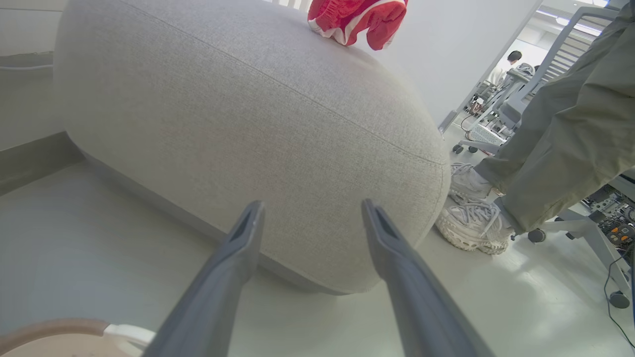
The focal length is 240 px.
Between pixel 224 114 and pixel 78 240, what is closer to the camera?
pixel 224 114

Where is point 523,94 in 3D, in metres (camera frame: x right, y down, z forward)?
(1.118, -0.521, 1.279)

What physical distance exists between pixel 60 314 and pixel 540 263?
1.463m

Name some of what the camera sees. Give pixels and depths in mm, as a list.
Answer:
- grey-green trouser leg (560,148): 596 mm

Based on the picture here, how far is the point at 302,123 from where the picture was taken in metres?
0.264

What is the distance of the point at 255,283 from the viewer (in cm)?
44.4

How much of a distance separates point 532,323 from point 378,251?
918 mm

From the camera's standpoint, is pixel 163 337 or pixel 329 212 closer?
pixel 163 337

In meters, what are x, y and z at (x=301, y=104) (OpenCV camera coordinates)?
(-0.019, -0.093, 0.264)

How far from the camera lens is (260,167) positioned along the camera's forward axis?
0.912 feet

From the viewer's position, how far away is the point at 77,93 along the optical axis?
0.949 ft

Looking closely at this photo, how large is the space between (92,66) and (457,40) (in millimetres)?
1848

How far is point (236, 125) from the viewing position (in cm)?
26.5

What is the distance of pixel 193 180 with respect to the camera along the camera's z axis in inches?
11.94

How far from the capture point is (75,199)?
1.333ft

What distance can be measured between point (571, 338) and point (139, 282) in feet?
3.765

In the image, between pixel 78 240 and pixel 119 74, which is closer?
pixel 119 74

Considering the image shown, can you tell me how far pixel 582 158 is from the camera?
56.9 centimetres
